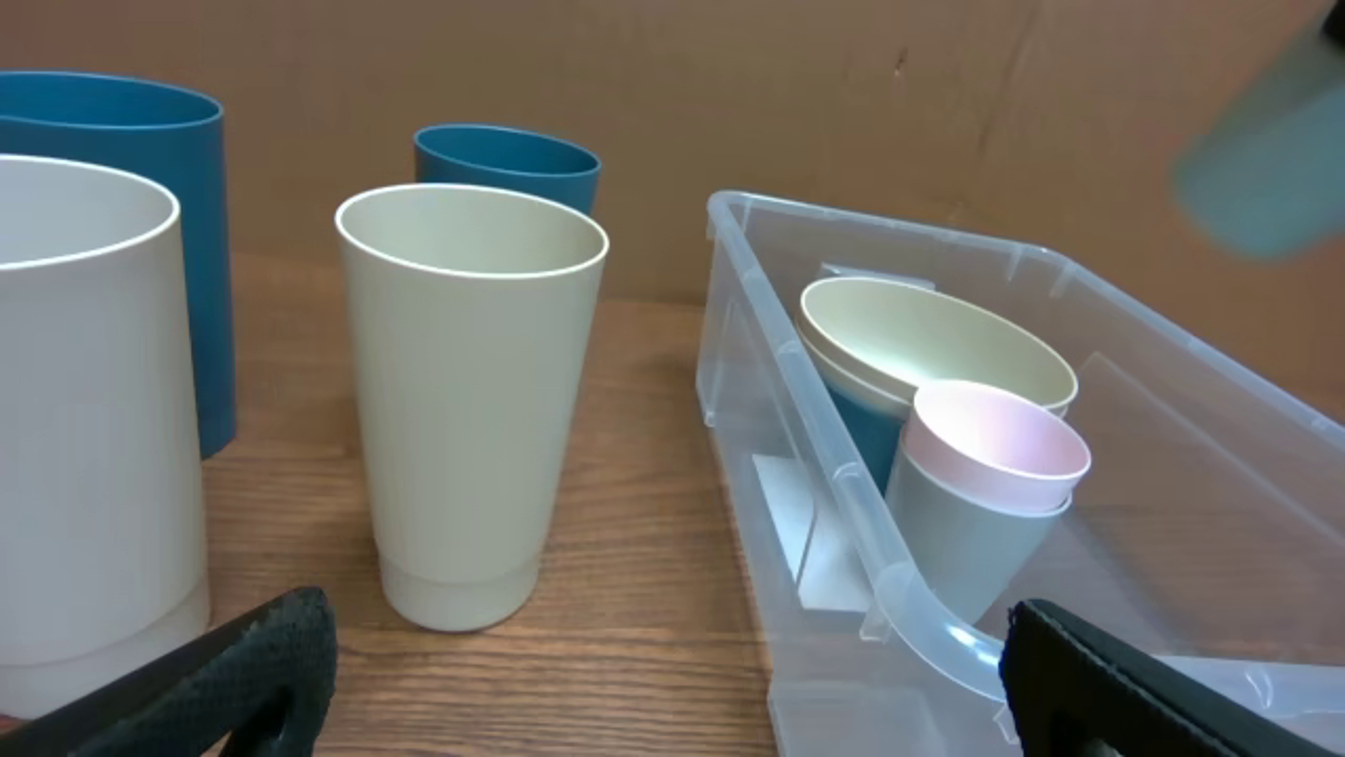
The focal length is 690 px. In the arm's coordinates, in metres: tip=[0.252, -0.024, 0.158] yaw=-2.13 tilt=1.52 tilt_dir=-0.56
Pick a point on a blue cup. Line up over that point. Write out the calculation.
Blue cup: pixel (53, 97)
Where the gripper would land: below the image
Offset right in the image ≈ -0.274 m
Offset up in the image ≈ 0.247 m
Image right, in the arm's axes = (cos(yaw), sin(yaw)) = (cos(-2.13), sin(-2.13)) = (-0.531, -0.848)
Image up, in the arm's axes = (-sin(yaw), cos(yaw)) = (0.848, -0.531)
Move = offset right · image right + offset up · image up = -0.274 · (-0.531, -0.848) + 0.247 · (0.848, -0.531) = (0.355, 0.101) m
Goal = tip + move = (0.252, -0.024) + (0.355, 0.101) = (0.607, 0.077) m
Length of the move = √(0.355² + 0.101²) = 0.369 m
Already lined up (within 0.02 m)? 0.369 ≥ 0.02, so no
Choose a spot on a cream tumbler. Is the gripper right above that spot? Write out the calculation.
Cream tumbler: pixel (465, 539)
Where the gripper would land: below the image
Offset right in the image ≈ -0.057 m
Offset up in the image ≈ 0.126 m
Image right, in the arm's axes = (cos(yaw), sin(yaw)) = (cos(-2.13), sin(-2.13)) = (-0.531, -0.848)
Image up, in the arm's axes = (-sin(yaw), cos(yaw)) = (0.848, -0.531)
Move = offset right · image right + offset up · image up = -0.057 · (-0.531, -0.848) + 0.126 · (0.848, -0.531) = (0.137, -0.019) m
Goal = tip + move = (0.252, -0.024) + (0.137, -0.019) = (0.389, -0.043) m
Length of the move = √(0.137² + (-0.019)²) = 0.138 m
Lined up (within 0.02 m)? 0.138 ≥ 0.02, so no
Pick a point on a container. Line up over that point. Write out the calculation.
Container: pixel (1192, 554)
Where the gripper would land: below the image
Offset right in the image ≈ 0.308 m
Offset up in the image ≈ 0.208 m
Image right, in the arm's axes = (cos(yaw), sin(yaw)) = (cos(-2.13), sin(-2.13)) = (-0.531, -0.848)
Image up, in the arm's axes = (-sin(yaw), cos(yaw)) = (0.848, -0.531)
Move = offset right · image right + offset up · image up = 0.308 · (-0.531, -0.848) + 0.208 · (0.848, -0.531) = (0.013, -0.372) m
Goal = tip + move = (0.252, -0.024) + (0.013, -0.372) = (0.265, -0.396) m
Length of the move = √(0.013² + (-0.372)²) = 0.372 m
Already lined up (within 0.02 m)? 0.372 ≥ 0.02, so no
